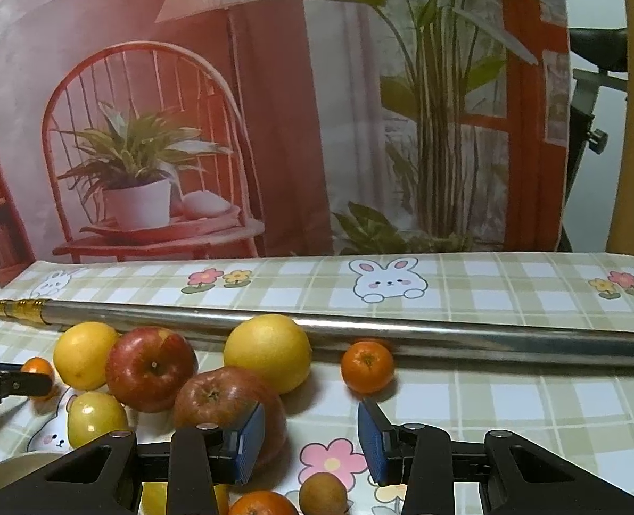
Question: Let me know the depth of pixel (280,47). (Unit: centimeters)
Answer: 52.5 centimeters

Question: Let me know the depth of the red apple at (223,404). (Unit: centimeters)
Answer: 19.7 centimeters

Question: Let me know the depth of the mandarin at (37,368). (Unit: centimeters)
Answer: 26.1 centimeters

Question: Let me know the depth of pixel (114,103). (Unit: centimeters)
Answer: 57.7 centimeters

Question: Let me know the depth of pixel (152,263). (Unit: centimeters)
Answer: 50.9 centimeters

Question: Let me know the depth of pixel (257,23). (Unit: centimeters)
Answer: 50.9 centimeters

